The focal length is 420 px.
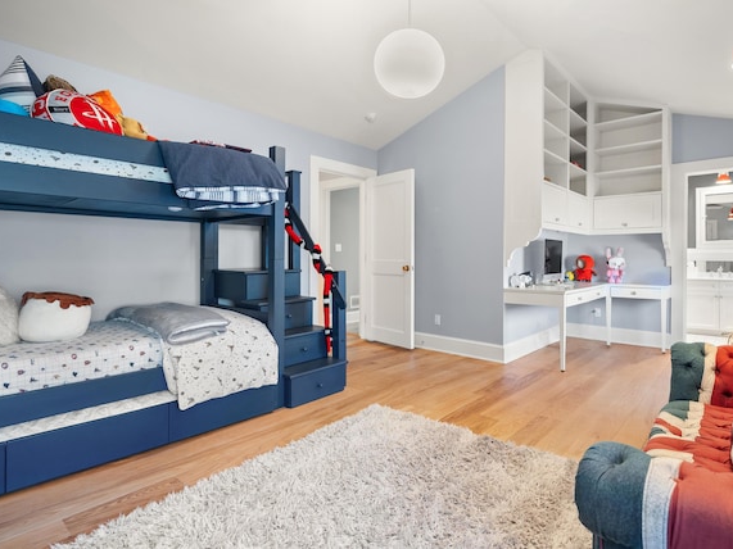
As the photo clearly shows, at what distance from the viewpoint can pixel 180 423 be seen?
2.39 meters

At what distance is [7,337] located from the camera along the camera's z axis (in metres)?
2.21

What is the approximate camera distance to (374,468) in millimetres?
2006

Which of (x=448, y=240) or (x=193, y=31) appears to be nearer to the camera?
(x=193, y=31)

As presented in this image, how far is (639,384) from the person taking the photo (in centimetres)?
337

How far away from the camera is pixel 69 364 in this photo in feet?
6.86

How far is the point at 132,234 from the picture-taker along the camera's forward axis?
3.11 metres

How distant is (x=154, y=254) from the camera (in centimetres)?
323

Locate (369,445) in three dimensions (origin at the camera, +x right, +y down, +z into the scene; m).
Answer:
(0.02, 0.91, 2.25)

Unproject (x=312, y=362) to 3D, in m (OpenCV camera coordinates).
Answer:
(-0.40, 0.66, 3.20)

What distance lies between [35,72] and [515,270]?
162 inches

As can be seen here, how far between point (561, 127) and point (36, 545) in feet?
16.4

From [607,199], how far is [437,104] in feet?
7.44

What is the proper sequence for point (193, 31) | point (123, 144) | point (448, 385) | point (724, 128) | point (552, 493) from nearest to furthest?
point (552, 493), point (123, 144), point (193, 31), point (448, 385), point (724, 128)

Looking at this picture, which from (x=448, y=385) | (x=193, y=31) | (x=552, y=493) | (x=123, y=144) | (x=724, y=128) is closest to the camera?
(x=552, y=493)

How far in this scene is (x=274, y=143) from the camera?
12.9ft

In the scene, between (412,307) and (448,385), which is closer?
(448,385)

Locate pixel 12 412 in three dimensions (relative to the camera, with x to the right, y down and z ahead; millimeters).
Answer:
(-1551, 606, 1919)

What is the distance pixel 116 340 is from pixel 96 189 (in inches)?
31.4

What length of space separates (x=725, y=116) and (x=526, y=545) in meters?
4.79

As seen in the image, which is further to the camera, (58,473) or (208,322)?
(208,322)

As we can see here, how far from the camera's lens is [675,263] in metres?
4.55

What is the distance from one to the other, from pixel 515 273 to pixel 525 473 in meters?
2.63
